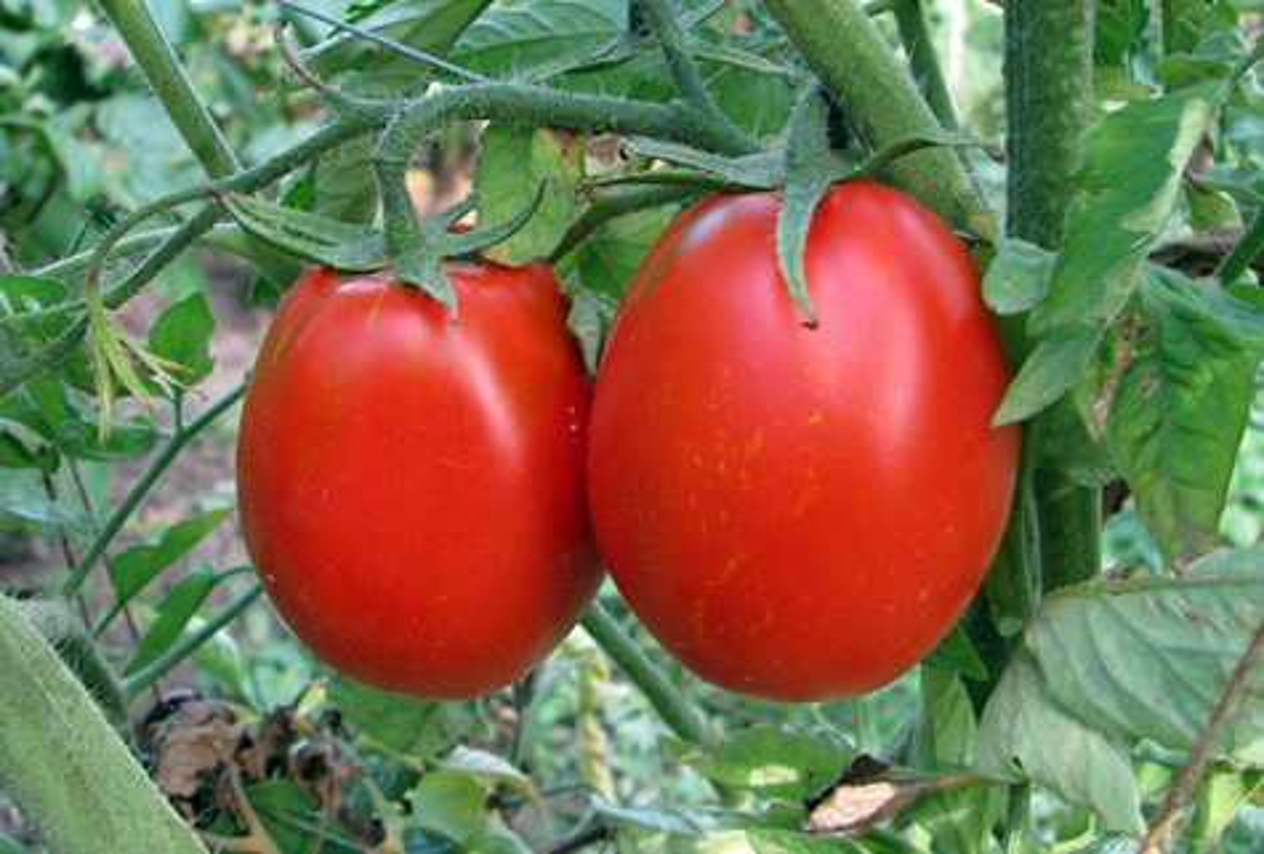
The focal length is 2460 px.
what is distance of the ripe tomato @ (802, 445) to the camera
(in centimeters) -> 36.1 centimeters
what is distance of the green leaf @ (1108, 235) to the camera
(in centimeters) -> 34.8 centimeters
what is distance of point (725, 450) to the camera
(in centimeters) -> 36.5 centimeters
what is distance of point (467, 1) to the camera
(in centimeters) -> 44.8 centimeters
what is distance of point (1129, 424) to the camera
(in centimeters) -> 36.9 centimeters
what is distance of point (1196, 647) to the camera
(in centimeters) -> 36.9 centimeters
